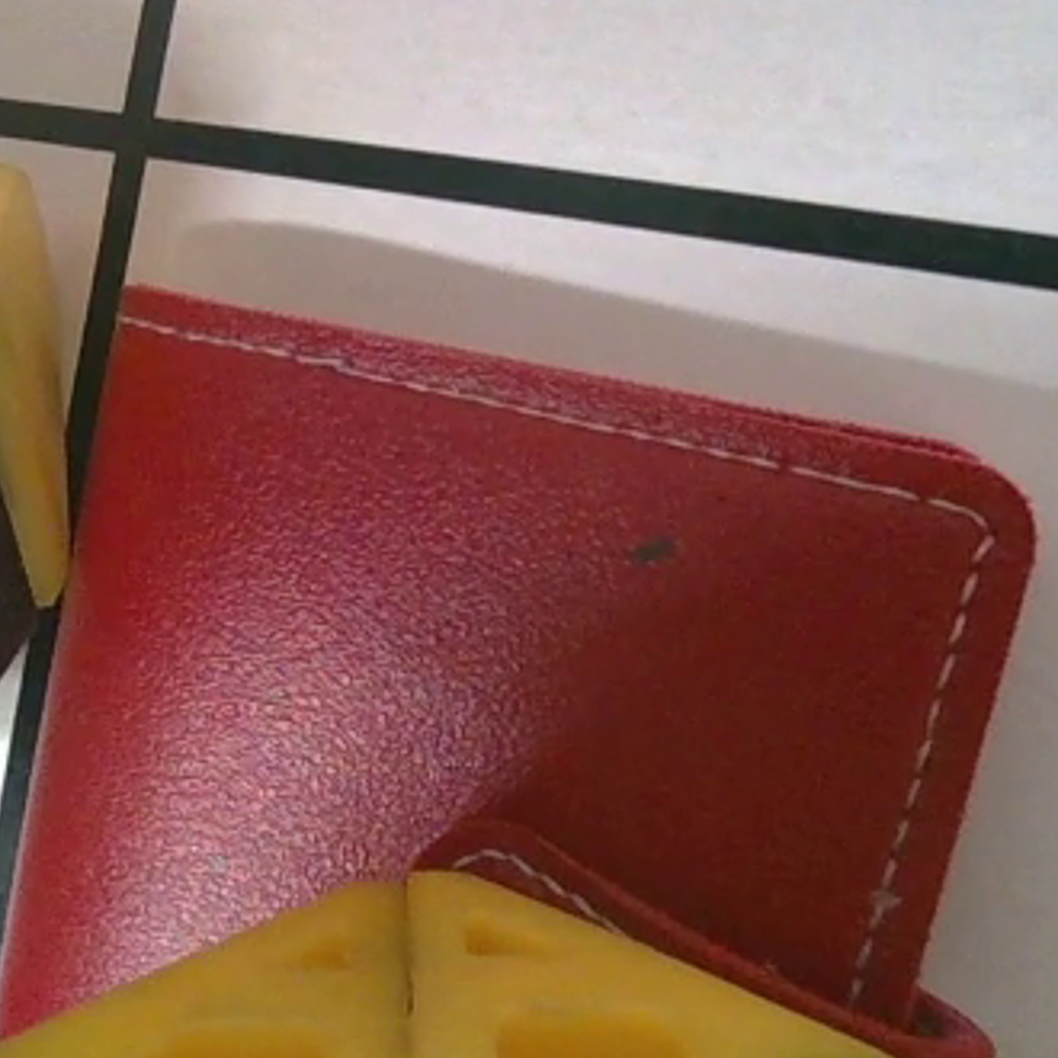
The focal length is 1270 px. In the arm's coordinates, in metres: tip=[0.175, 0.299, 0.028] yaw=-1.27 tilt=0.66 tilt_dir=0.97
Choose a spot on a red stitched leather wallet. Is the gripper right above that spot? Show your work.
Red stitched leather wallet: at (511, 633)
Spot straight below the gripper: (505, 882)
Gap right in the image: about 0.004 m
Gap up in the image: about 0.023 m
Image right, in the arm's axes = (cos(yaw), sin(yaw)) = (cos(-1.27), sin(-1.27)) = (0.296, -0.955)
Image up, in the arm's axes = (-sin(yaw), cos(yaw)) = (0.955, 0.296)
Move = gap right * image right + gap up * image up = 0.004 * (0.296, -0.955) + 0.023 * (0.955, 0.296) = (0.023, 0.003) m
New position = tip + move = (0.175, 0.299) + (0.023, 0.003) = (0.198, 0.302) m
Length of the move = sqrt(0.023^2 + 0.003^2) = 0.023 m
Lined up (within 0.02 m)? 0.023 >= 0.02, so no
